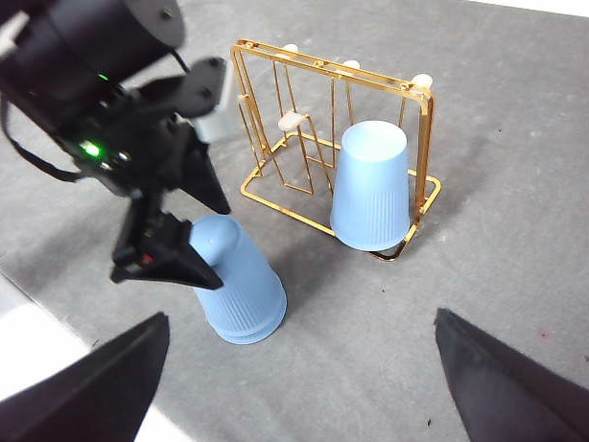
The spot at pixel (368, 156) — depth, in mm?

roughly 364 millimeters

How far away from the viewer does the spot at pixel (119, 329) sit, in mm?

roughly 478 millimeters

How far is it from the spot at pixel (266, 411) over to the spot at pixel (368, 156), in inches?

roughly 9.7 inches

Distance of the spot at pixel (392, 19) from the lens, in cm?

roughly 75.1 centimeters

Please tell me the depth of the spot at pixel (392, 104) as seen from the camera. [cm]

roughly 61.7 centimeters

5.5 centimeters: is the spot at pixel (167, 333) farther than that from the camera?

yes

